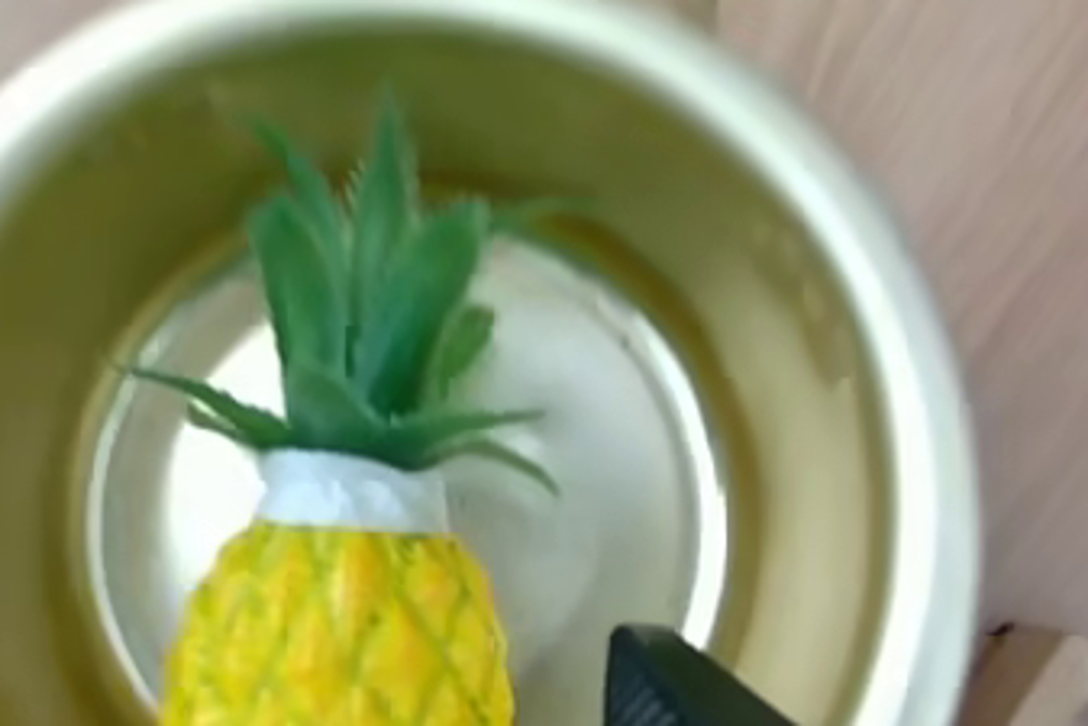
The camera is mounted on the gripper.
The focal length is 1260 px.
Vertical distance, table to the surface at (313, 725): 6 centimeters
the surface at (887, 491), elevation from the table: 7 centimeters
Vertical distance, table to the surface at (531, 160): 4 centimeters
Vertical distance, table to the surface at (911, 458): 7 centimeters
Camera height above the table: 25 centimeters
